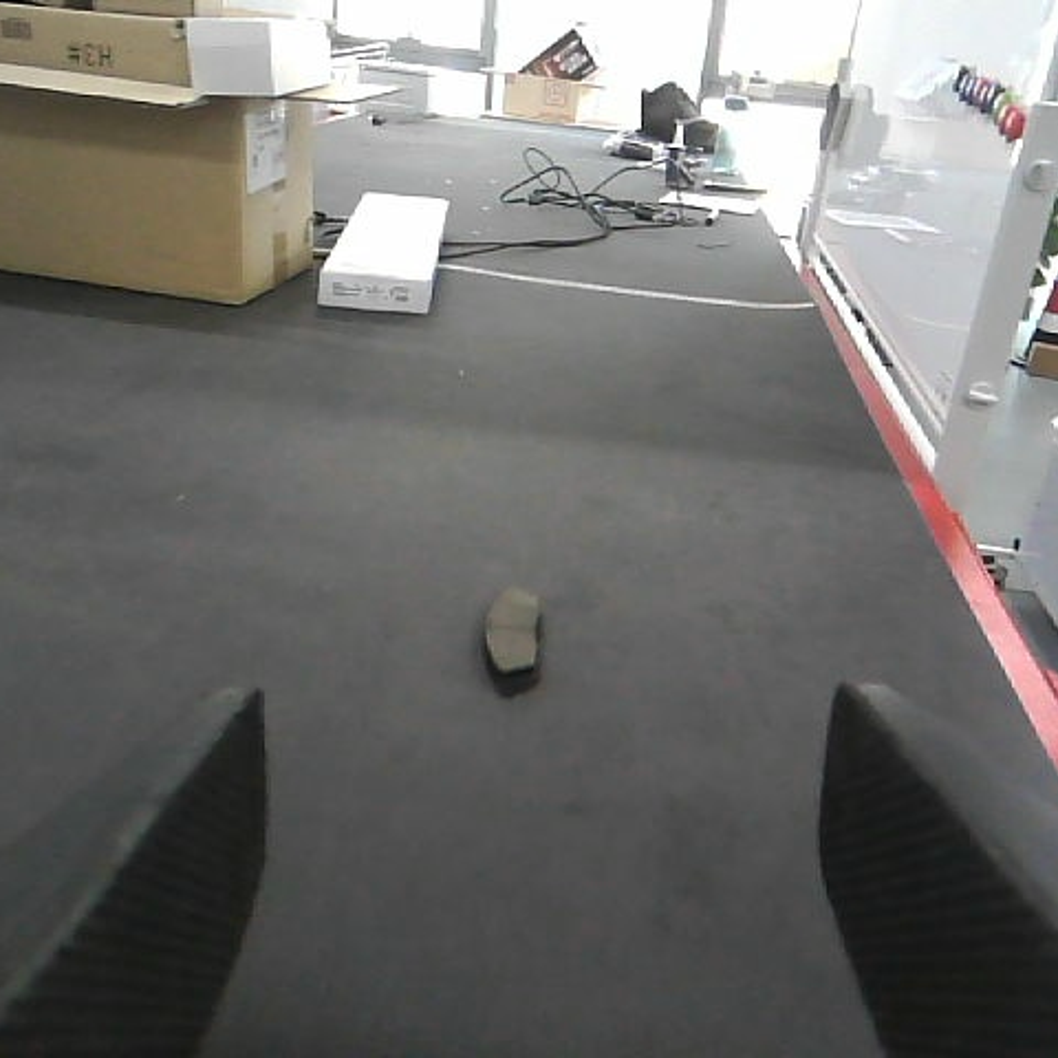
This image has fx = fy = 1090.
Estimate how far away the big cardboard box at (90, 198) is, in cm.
129.7
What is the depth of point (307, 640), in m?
0.681
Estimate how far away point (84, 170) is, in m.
1.281
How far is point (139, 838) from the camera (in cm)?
8.6
